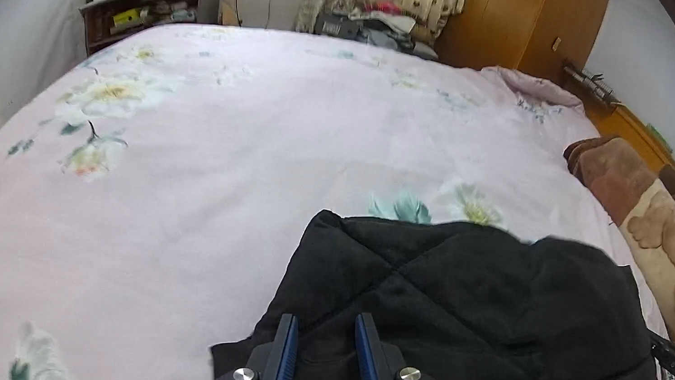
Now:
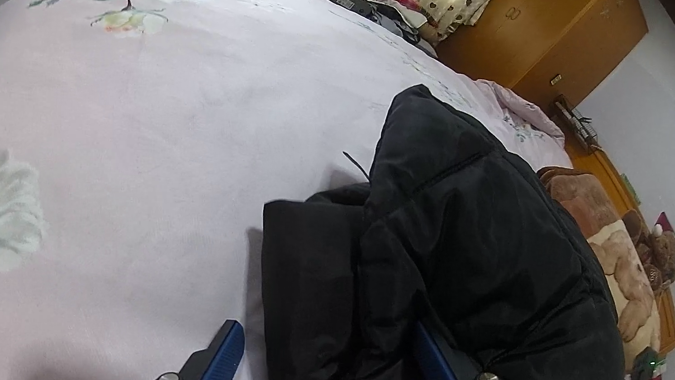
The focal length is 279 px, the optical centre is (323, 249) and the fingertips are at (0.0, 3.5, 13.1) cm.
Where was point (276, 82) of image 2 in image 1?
[231, 187]
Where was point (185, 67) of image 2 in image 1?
[146, 202]
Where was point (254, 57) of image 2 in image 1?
[211, 161]
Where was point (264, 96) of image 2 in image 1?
[222, 210]
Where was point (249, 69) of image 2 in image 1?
[207, 180]
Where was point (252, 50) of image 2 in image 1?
[210, 150]
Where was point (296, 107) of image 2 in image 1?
[251, 212]
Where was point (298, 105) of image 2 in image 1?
[253, 209]
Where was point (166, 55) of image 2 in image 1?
[129, 190]
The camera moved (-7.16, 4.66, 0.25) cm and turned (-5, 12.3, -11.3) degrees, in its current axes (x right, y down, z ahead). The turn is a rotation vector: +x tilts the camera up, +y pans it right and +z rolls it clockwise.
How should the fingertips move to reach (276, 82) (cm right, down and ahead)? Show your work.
Match in image 1: (231, 187)
Lens distortion: significant, but it mostly cancels in the depth
Corrected for the turn = (231, 187) rotated by (5, -12.3, 11.3) degrees = (174, 128)
Parallax in x = 174 - 276 = -102 px
Pixels from centre = 174 - 323 = -149 px
Depth = (focal length * move right - pixels from centre * move ahead) / parallax = (279 * (-7.16) - (-149) * 0.25) / (-102) = (-1997.64 - (-37.25)) / (-102) = -1960.39 / (-102) = 19.2 cm
Right of the camera ~ -3.8 cm
Down from the camera ~ -13.4 cm
From the fingertips = (right, down, depth) - fingertips = (-3.8, -13.4, 19.2) - (0.0, 3.5, 13.1) = (-3.8, -16.9, 6.1) cm
Would closing now pinch that exact spot? no
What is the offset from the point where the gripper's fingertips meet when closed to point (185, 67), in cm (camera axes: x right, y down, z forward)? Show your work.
Match in image 1: (146, 202)
Lens distortion: significant, but it mostly cancels in the depth
Corrected for the turn = (146, 202) rotated by (5, -12.3, 11.3) degrees = (60, 117)
Parallax in x = 60 - 185 = -125 px
Pixels from centre = 60 - 323 = -263 px
Depth = (focal length * move right - pixels from centre * move ahead) / parallax = (279 * (-7.16) - (-263) * 0.25) / (-125) = (-1997.64 - (-65.75)) / (-125) = -1931.89 / (-125) = 15.5 cm
Right of the camera ~ -10.3 cm
Down from the camera ~ -13.5 cm
From the fingertips = (right, down, depth) - fingertips = (-10.3, -13.5, 15.5) - (0.0, 3.5, 13.1) = (-10.3, -17.0, 2.4) cm
Would closing now pinch that exact spot? no
